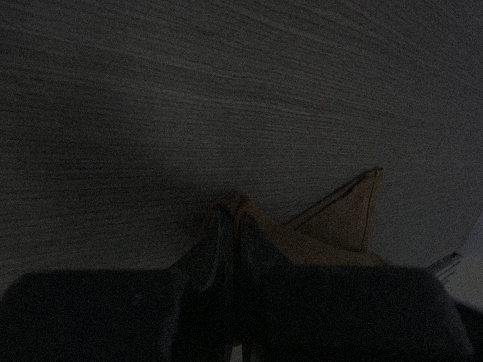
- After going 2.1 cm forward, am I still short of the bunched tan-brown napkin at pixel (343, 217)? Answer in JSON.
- {"estimate": true}
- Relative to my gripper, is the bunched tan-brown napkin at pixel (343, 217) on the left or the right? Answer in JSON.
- {"estimate": "right"}
